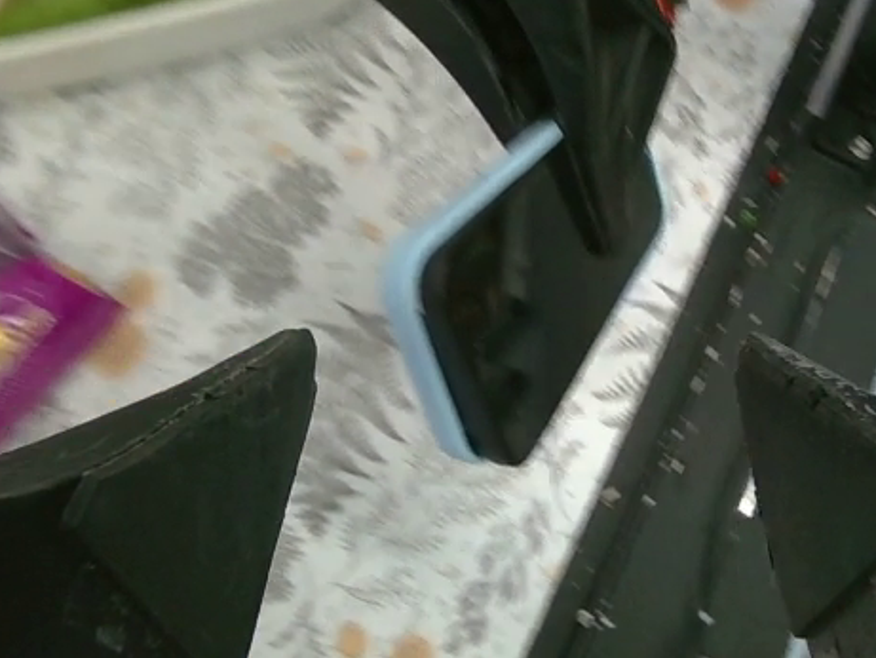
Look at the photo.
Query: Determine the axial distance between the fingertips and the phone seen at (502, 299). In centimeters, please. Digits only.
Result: 4.4
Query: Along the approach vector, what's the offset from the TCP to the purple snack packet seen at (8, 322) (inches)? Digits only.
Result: 6.5
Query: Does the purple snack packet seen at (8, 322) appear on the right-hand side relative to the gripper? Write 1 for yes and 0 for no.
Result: 0
